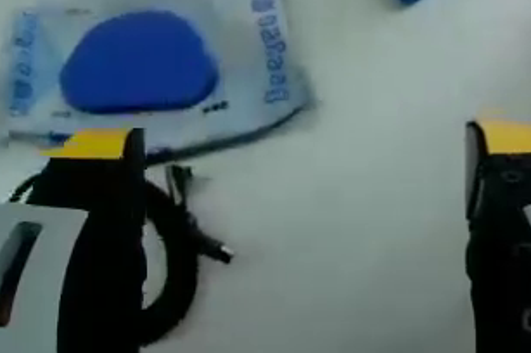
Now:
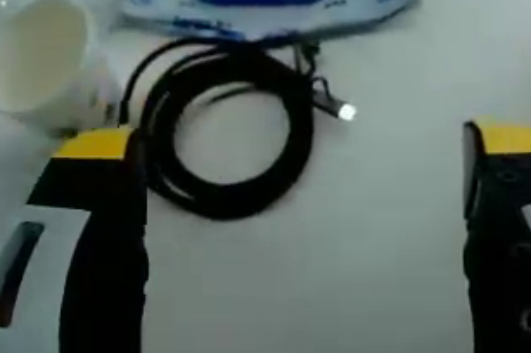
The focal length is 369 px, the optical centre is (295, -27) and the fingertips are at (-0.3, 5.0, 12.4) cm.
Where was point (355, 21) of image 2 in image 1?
[237, 132]
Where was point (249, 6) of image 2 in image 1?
[124, 114]
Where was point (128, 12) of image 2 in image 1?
[9, 126]
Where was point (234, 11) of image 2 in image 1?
[110, 120]
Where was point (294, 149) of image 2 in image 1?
[175, 292]
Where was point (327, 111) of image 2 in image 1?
[206, 252]
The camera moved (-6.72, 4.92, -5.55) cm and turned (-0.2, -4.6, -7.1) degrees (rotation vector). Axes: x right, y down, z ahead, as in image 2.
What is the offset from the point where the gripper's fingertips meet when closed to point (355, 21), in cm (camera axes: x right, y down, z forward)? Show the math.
In image 1: (237, 132)
Lens distortion: noticeable, but triangulation still works here
Without the rotation = (237, 132) rotated by (0.2, 4.6, 7.1) degrees = (248, 122)
Parallax in x = 248 - 355 = -107 px
Pixels from centre = 248 - 295 = -47 px
Depth = (focal length * move right - pixels from centre * move ahead) / parallax = (369 * (-6.72) - (-47) * (-5.55)) / (-107) = (-2479.68 - 260.85) / (-107) = -2740.53 / (-107) = 25.6 cm
Right of the camera = (x - centre x) * depth / focal length = (355 - 295) * 25.6 / 369 = 4.2 cm
Down from the camera = (y - centre y) * depth / focal length = (21 - (-27)) * 25.6 / 369 = 3.3 cm
Offset = (right, down, depth) - fingertips = (4.2, 3.3, 25.6) - (-0.3, 5.0, 12.4) = (4.5, -1.7, 13.2) cm
Would the fingertips close on that exact spot? no
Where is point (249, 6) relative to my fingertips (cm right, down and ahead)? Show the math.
In image 1: (124, 114)
Lens distortion: too large to triangulate
Depth by eye ~ 25.9 cm
Right of the camera = (x - centre x) * depth / focal length = (249 - 295) * 25.9 / 369 = -3.2 cm
Down from the camera = (y - centre y) * depth / focal length = (6 - (-27)) * 25.9 / 369 = 2.3 cm
Offset = (right, down, depth) - fingertips = (-3.2, 2.3, 25.9) - (-0.3, 5.0, 12.4) = (-2.9, -2.7, 13.5) cm
Would the fingertips close on that exact spot? no
